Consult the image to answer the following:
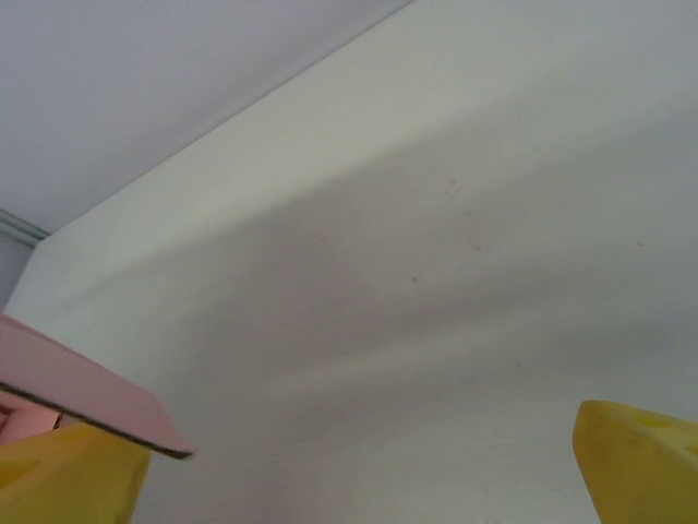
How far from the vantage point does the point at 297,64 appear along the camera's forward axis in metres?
0.500

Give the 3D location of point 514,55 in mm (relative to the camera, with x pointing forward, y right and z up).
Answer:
(315, 122, 154)

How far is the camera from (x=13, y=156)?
625 millimetres

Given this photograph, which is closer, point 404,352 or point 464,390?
point 464,390

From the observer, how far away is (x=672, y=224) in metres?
0.201

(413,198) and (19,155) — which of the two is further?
(19,155)

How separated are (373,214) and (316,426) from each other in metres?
0.151

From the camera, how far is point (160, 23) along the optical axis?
1.527 ft

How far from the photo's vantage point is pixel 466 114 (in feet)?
1.027

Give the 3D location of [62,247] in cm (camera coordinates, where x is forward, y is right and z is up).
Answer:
(67.0, -45.9, 2.3)

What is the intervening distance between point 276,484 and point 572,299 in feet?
0.639

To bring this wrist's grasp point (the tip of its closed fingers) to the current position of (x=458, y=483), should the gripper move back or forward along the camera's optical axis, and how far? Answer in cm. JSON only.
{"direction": "forward", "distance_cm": 10.4}

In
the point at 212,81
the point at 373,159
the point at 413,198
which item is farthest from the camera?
the point at 212,81

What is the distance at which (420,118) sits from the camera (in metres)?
0.339

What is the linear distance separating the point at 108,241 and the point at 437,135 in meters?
0.477

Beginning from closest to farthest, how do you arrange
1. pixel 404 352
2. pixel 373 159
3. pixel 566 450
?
1. pixel 566 450
2. pixel 404 352
3. pixel 373 159

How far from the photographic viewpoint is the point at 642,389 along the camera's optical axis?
0.580 feet

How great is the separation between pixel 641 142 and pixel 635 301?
0.094 metres

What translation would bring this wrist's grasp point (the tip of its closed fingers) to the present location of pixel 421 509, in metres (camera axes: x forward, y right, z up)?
(0.108, 0.032, -0.082)

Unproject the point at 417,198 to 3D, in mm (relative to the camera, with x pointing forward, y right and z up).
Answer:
(300, 46, 45)

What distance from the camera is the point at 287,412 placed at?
10.70 inches

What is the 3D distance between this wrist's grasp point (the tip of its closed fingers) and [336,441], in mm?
164

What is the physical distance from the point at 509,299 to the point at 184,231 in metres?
0.360

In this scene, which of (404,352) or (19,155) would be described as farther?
(19,155)

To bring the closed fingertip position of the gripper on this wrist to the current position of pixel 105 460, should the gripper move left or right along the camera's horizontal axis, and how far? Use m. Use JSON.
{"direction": "left", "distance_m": 0.048}

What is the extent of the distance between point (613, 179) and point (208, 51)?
451 mm

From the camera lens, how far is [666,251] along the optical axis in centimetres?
19.7
